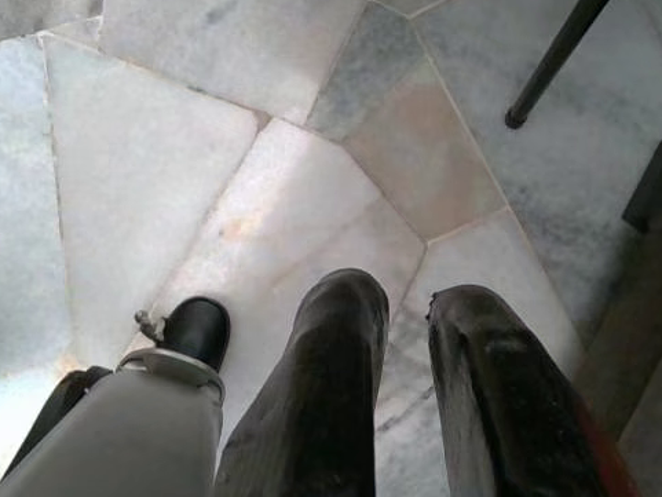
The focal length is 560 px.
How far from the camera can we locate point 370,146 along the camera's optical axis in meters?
0.68

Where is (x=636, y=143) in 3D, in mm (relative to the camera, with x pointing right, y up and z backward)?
(402, 138, -707)

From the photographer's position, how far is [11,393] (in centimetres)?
64.1

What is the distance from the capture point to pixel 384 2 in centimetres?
66.9

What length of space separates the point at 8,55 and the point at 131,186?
0.596 feet

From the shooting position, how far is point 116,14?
2.087 feet

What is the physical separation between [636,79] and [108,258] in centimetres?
69.6

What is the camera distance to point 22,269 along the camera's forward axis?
641 millimetres

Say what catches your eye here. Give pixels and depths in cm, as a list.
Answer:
- tiled floor [165, 124]: 65.2 cm

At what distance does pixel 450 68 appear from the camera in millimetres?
679

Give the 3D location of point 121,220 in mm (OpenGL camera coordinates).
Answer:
(-237, 30, -648)

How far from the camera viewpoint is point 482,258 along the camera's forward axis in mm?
692

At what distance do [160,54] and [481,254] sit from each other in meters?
0.44

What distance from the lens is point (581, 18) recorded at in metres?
0.47

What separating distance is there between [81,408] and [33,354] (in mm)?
467
